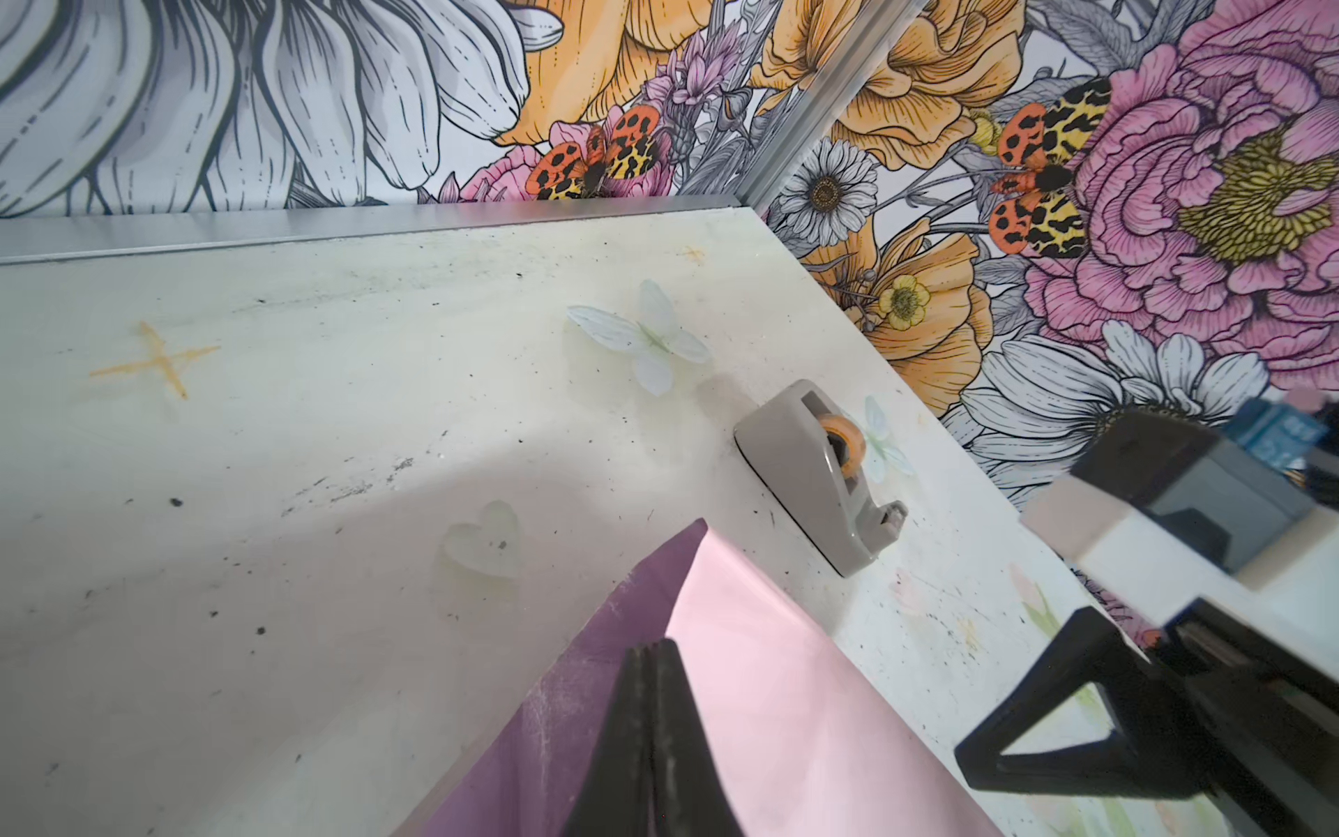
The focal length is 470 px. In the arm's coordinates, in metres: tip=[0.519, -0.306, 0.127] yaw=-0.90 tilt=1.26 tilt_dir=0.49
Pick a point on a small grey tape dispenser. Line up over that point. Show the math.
Small grey tape dispenser: at (788, 448)
Going straight down, the gripper lands at: (493, 760)
Error right in the image ≈ 0.149 m
Error up in the image ≈ 0.162 m
Image right, in the arm's axes = (cos(yaw), sin(yaw)) = (cos(-0.90), sin(-0.90)) = (0.622, -0.783)
Image up, in the arm's axes = (-sin(yaw), cos(yaw)) = (0.783, 0.622)
Move = error right * image right + error up * image up = 0.149 * (0.622, -0.783) + 0.162 * (0.783, 0.622) = (0.220, -0.016) m
Goal = tip + move = (0.519, -0.306) + (0.220, -0.016) = (0.739, -0.322) m
Length of the move = sqrt(0.220^2 + (-0.016)^2) = 0.221 m
Lined up to begin with (within 0.02 m)? 0.221 >= 0.02, so no
